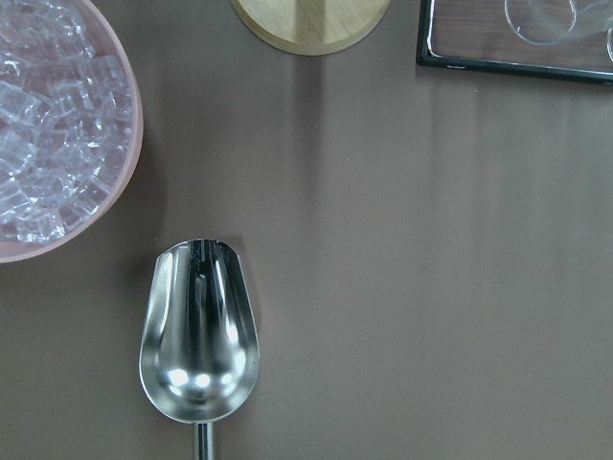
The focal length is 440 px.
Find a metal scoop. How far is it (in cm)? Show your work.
Position in the image: (198, 361)
Endpoints: (141, 349), (258, 349)
Size in pixels = 258 - 141 = 117 px
Physical size ~ 9.5 cm
Distance = focal length * physical size / size in pixels = 440 * 9.5 / 117 = 35.7 cm
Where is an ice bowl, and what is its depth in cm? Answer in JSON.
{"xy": [71, 109], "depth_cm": 33.0}
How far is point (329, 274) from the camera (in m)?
0.401
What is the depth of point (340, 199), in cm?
39.6
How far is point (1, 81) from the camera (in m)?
0.322
